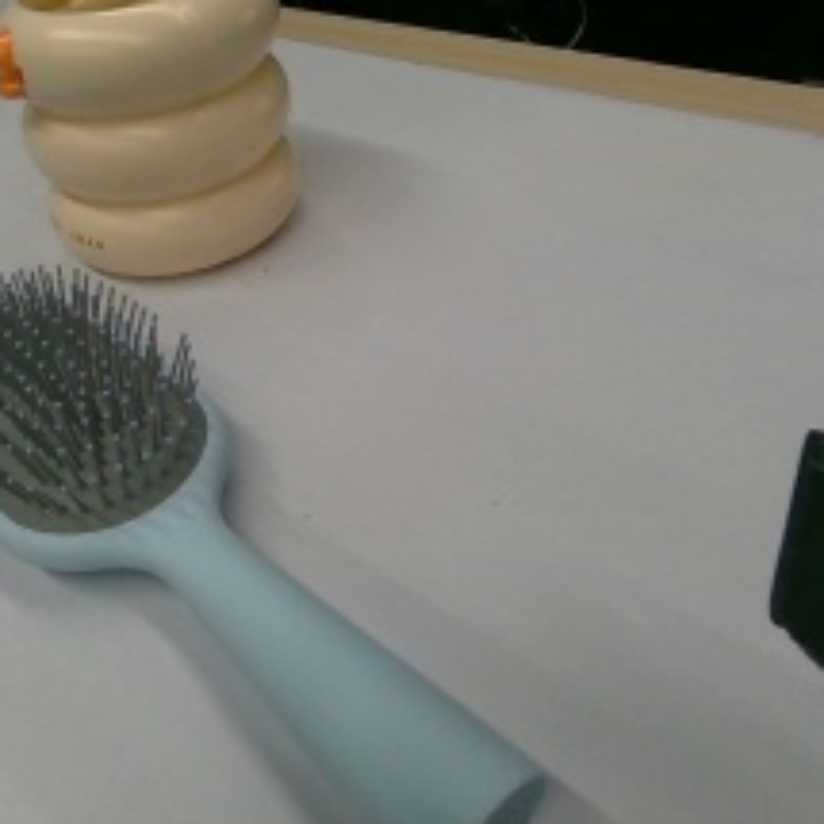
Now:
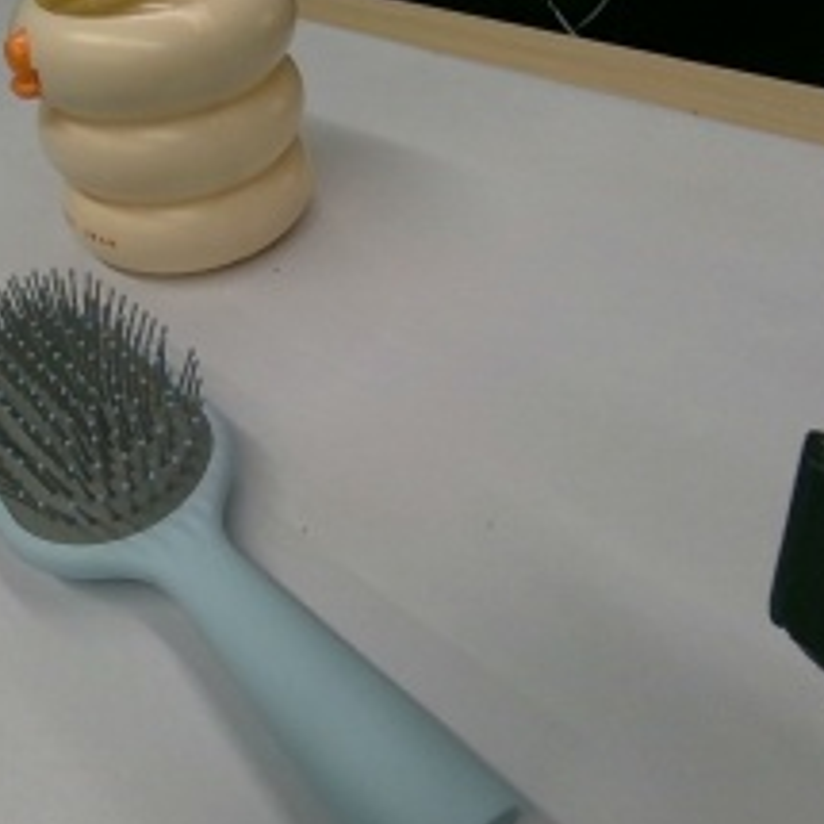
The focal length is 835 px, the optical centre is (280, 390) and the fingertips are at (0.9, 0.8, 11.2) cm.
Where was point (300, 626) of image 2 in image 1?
[305, 606]
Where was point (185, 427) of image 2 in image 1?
[179, 412]
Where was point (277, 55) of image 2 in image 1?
[261, 52]
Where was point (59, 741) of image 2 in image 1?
[52, 736]
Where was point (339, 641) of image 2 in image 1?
[346, 621]
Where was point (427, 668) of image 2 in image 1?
[438, 647]
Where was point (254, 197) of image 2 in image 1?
[242, 195]
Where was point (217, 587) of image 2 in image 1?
[217, 573]
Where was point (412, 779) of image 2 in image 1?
[430, 755]
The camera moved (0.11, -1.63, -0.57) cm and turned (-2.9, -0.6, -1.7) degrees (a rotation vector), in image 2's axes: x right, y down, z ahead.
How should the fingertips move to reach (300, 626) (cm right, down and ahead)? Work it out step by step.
Match in image 1: (305, 606)
Lens distortion: small
Corrected for the turn = (305, 606) rotated by (2.9, 0.6, 1.7) degrees = (308, 562)
Parallax in y = 562 - 626 = -64 px
Pixels from centre = 562 - 390 = 172 px
Depth = (focal length × move down - pixels from centre × move ahead) / parallax = (835 × (-1.63) - 172 × (-0.57)) / (-64) = (-1361.05 - (-98.04)) / (-64) = -1263.01 / (-64) = 19.7 cm
Right of the camera = (x - centre x) × depth / focal length = (300 - 280) × 19.7 / 835 = 0.5 cm
Down from the camera = (y - centre y) × depth / focal length = (626 - 390) × 19.7 / 835 = 5.6 cm
From the fingertips = (right, down, depth) - fingertips = (0.5, 5.6, 19.7) - (0.9, 0.8, 11.2) = (-0.4, 4.8, 8.5) cm
Between the fingers? no
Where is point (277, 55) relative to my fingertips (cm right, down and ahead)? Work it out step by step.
Match in image 1: (261, 52)
Lens distortion: small
Corrected for the turn = (261, 52) rotated by (2.9, 0.6, 1.7) degrees = (280, 1)
Parallax in y = 1 - 55 = -54 px
Pixels from centre = 1 - 390 = -389 px
Depth = (focal length × move down - pixels from centre × move ahead) / parallax = (835 × (-1.63) - (-389) × (-0.57)) / (-54) = (-1361.05 - 221.73) / (-54) = -1582.78 / (-54) = 29.3 cm
Right of the camera = (x - centre x) × depth / focal length = (277 - 280) × 29.3 / 835 = -0.1 cm
Down from the camera = (y - centre y) × depth / focal length = (55 - 390) × 29.3 / 835 = -11.8 cm
From the fingertips = (right, down, depth) - fingertips = (-0.1, -11.8, 29.3) - (0.9, 0.8, 11.2) = (-1.0, -12.6, 18.1) cm
Between the fingers? no
